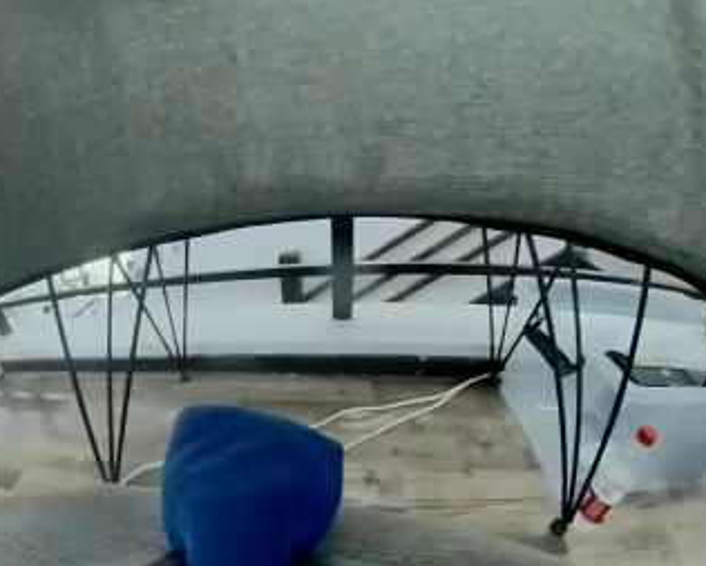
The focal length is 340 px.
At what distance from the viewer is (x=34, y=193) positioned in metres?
0.122

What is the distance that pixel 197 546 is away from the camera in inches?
2.63

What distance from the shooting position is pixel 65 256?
13.6cm

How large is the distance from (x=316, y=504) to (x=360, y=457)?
0.620 meters

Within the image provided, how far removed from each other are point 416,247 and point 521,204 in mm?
2278

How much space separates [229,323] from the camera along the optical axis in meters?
0.986

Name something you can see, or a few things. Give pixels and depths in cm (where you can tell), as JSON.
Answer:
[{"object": "clear plastic box", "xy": [651, 410]}, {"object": "cloth", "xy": [242, 486], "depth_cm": 8.5}]

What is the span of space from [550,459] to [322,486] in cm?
73.0

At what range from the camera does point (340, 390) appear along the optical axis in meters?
0.841

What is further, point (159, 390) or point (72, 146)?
point (159, 390)

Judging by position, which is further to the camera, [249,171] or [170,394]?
[170,394]

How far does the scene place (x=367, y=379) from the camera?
88.7cm

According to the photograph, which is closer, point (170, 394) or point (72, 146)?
point (72, 146)

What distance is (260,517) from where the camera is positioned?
7.9cm

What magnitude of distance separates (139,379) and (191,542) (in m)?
0.991

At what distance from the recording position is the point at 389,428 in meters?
0.728

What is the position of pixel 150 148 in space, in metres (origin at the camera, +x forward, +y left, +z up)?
(0.143, 0.088, 0.069)

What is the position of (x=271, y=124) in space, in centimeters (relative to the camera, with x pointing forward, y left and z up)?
(15.2, 3.2, 7.2)
